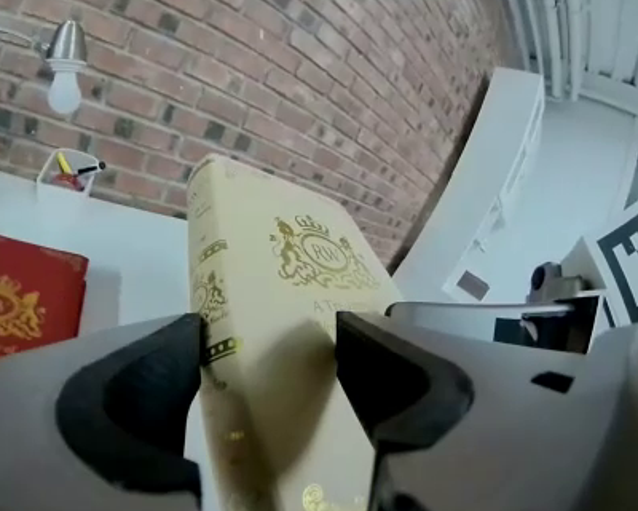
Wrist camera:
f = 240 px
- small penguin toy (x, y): not visible
